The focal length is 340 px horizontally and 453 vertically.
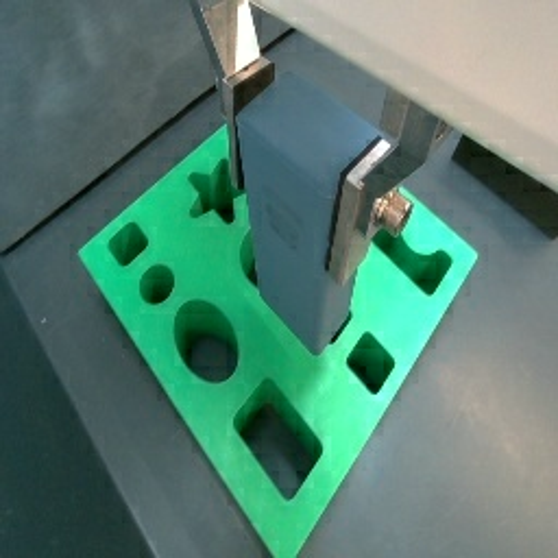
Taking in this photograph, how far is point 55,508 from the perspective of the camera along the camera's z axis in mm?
195

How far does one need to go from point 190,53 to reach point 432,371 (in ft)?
1.184

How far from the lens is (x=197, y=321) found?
0.277 meters

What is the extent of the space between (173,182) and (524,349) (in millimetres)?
327

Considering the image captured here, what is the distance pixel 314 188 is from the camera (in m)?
0.120

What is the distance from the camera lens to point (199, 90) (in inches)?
16.02

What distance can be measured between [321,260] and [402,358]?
12.6 centimetres

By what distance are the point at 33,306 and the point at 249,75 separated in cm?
28.4

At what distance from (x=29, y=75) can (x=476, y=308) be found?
44.4 centimetres

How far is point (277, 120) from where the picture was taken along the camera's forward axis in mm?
126

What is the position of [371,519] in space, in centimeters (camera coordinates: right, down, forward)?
(7.2, 12.9, 24.5)

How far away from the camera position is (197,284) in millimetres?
260

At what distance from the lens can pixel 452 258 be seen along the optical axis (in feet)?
0.896

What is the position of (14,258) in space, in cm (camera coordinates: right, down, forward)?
(-24.9, -1.7, 32.6)

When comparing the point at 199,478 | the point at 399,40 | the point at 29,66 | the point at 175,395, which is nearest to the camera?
the point at 399,40

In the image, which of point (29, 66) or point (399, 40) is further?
point (29, 66)

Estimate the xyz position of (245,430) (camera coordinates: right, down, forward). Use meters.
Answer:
(-0.021, 0.086, 0.261)

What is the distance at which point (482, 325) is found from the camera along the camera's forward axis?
0.305 m

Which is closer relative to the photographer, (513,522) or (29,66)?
(513,522)

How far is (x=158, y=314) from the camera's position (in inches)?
9.86

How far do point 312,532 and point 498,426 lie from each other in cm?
16.2

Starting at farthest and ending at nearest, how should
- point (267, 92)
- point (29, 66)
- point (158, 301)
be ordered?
point (29, 66) → point (158, 301) → point (267, 92)

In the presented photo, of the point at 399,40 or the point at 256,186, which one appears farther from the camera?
the point at 256,186
